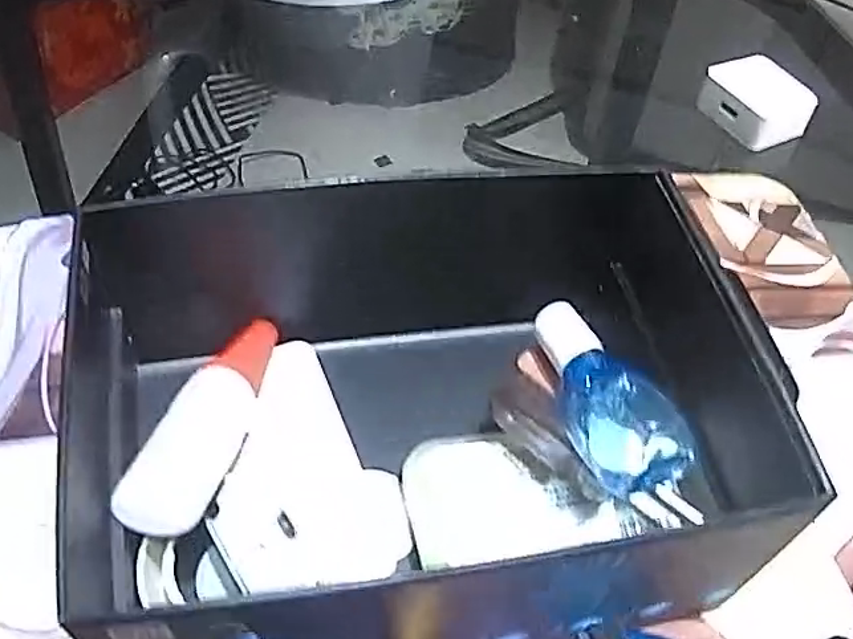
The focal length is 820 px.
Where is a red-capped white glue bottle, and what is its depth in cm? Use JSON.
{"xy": [167, 488], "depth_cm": 19.5}
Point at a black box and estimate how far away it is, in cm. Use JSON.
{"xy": [418, 284], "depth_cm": 25.7}
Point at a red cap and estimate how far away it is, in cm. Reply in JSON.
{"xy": [248, 350], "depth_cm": 24.1}
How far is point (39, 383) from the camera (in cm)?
25.7
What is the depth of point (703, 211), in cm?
34.0
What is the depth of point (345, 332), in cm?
26.9
